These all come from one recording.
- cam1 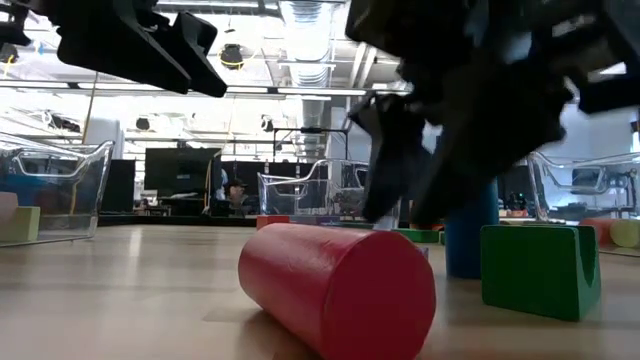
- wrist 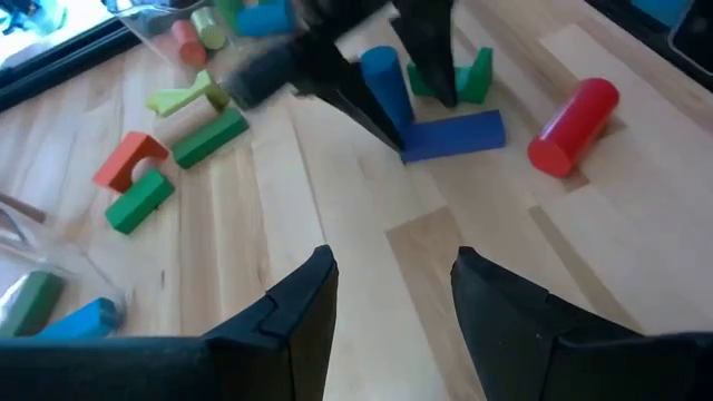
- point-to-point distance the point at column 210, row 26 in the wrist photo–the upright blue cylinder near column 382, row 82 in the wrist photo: 28.2 cm
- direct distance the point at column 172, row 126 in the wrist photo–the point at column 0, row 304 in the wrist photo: 21.6 cm
